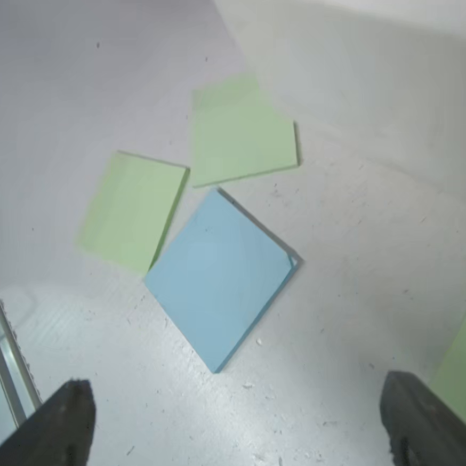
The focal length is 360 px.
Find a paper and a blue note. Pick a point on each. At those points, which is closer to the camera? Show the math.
Paper: pixel (242, 136), depth ≈ 25.1 cm
Blue note: pixel (221, 271), depth ≈ 22.4 cm
Compare the depths: 22.4 < 25.1
Closer: blue note
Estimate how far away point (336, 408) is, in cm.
17.9
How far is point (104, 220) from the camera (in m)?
0.278
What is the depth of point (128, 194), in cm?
27.7
